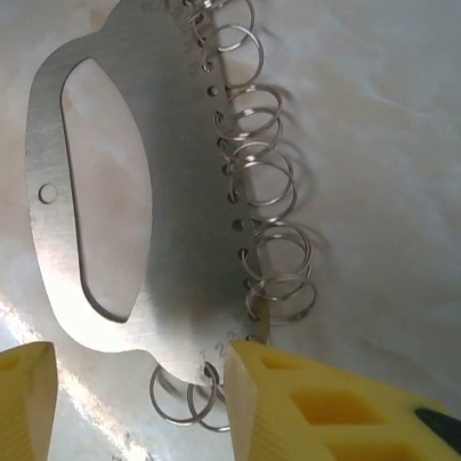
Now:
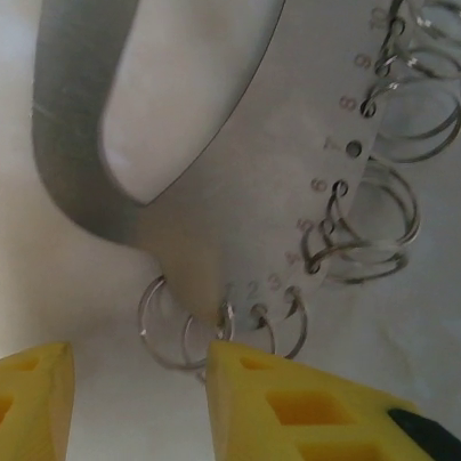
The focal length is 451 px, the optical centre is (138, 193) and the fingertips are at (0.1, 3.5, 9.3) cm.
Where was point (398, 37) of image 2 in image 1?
[226, 148]
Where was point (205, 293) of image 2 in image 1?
[190, 364]
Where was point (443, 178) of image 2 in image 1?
[318, 212]
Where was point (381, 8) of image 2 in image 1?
[208, 140]
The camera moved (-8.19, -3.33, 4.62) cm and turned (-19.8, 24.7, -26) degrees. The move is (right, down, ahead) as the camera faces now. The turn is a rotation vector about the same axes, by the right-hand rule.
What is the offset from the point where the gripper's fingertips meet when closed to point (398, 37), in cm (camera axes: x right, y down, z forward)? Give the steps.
Same point in image 1: (226, 148)
Lens distortion: small
With the camera's turn undone = (226, 148) rotated by (19.8, -24.7, 26) degrees = (83, -16)
Disparity in x = 83 - 398 = -315 px
Pixels from centre = 83 - 138 = -55 px
Depth = (focal length * move right - pixels from centre * move ahead) / disparity = (451 * (-8.19) - (-55) * 4.62) / (-315) = (-3693.69 - (-254.1)) / (-315) = -3439.59 / (-315) = 10.9 cm
Right of the camera = (x - centre x) * depth / focal length = (398 - 138) * 10.9 / 451 = 6.3 cm
Down from the camera = (y - centre y) * depth / focal length = (37 - 193) * 10.9 / 451 = -3.8 cm
From the fingertips = (right, down, depth) - fingertips = (6.3, -3.8, 10.9) - (0.1, 3.5, 9.3) = (6.2, -7.3, 1.6) cm
Would closing now pinch that exact spot? no
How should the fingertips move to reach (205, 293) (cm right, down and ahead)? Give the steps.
Same point in image 1: (190, 364)
Lens distortion: small
With the camera's turn undone = (190, 364) rotated by (19.8, -24.7, 26) degrees = (-49, 170)
Disparity in x = -49 - 205 = -254 px
Pixels from centre = -49 - 138 = -187 px
Depth = (focal length * move right - pixels from centre * move ahead) / disparity = (451 * (-8.19) - (-187) * 4.62) / (-254) = (-3693.69 - (-863.94)) / (-254) = -2829.75 / (-254) = 11.1 cm
Right of the camera = (x - centre x) * depth / focal length = (205 - 138) * 11.1 / 451 = 1.6 cm
Down from the camera = (y - centre y) * depth / focal length = (293 - 193) * 11.1 / 451 = 2.5 cm
From the fingertips = (right, down, depth) - fingertips = (1.6, 2.5, 11.1) - (0.1, 3.5, 9.3) = (1.5, -1.0, 1.8) cm
Would closing now pinch that exact spot? no
